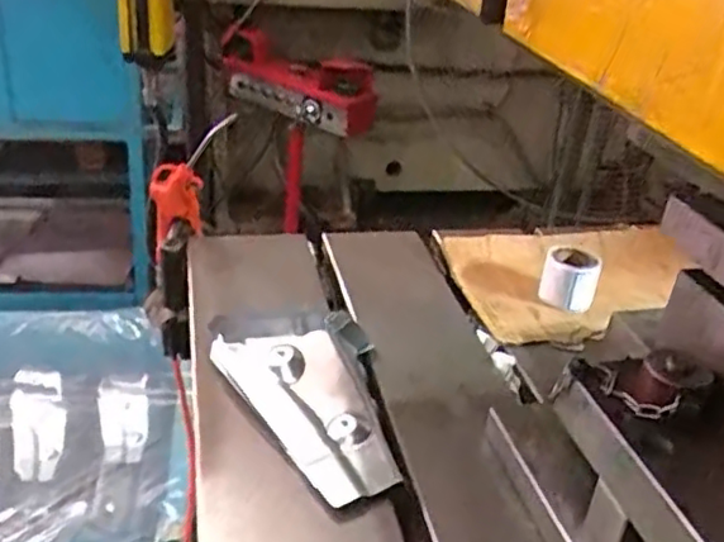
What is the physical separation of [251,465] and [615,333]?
0.38 metres

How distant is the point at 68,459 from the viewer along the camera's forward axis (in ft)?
4.99

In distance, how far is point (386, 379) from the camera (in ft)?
2.46

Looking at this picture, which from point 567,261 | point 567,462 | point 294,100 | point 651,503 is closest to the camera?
point 651,503

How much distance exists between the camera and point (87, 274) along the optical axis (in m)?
2.57

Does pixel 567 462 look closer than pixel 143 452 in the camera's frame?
Yes

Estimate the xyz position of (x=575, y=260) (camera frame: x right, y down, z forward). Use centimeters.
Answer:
(25.2, -1.3, 88.9)

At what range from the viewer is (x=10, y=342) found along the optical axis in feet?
5.68

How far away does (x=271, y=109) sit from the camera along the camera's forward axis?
261.9 centimetres

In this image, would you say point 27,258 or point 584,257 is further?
point 27,258

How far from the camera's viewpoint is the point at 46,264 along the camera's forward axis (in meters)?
2.62

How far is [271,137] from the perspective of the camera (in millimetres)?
2731

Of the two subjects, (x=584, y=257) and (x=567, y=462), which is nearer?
(x=567, y=462)

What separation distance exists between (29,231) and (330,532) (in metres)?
2.44

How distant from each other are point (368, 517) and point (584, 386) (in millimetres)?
190

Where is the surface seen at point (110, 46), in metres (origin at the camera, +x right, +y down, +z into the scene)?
(-0.657, -0.587, 1.966)

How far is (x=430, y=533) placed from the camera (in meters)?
0.57

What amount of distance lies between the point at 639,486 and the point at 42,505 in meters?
1.24

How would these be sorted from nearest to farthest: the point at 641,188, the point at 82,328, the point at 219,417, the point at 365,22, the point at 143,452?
the point at 219,417 → the point at 143,452 → the point at 82,328 → the point at 641,188 → the point at 365,22

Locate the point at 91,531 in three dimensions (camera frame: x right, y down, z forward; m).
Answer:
(-0.462, 0.444, 1.284)

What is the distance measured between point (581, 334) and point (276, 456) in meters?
0.39

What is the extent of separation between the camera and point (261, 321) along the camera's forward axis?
0.71 m

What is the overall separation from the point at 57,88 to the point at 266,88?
0.75 meters
